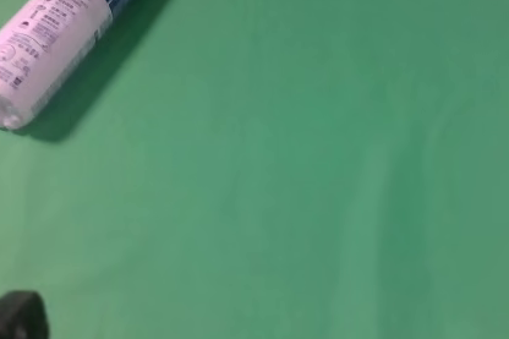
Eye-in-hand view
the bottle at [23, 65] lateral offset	0.17 m left
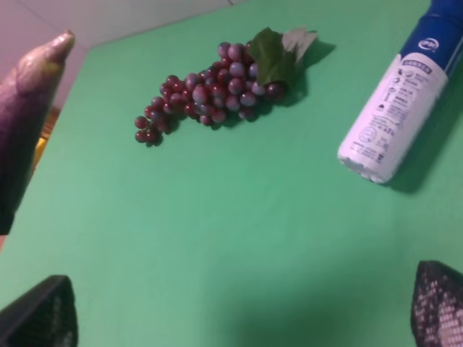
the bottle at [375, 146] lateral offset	0.11 m right
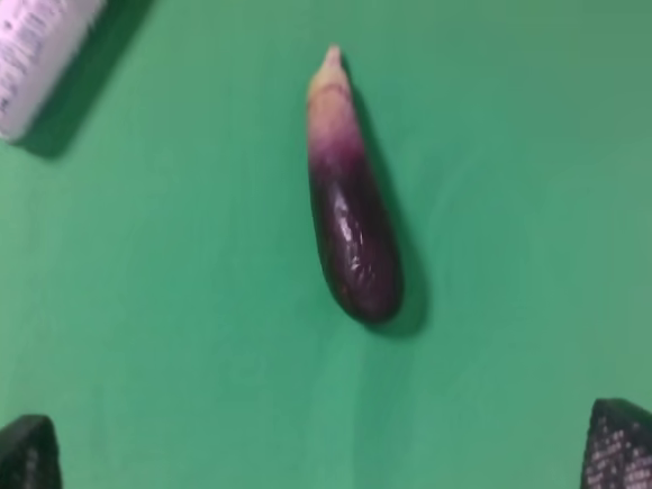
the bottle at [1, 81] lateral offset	0.16 m left
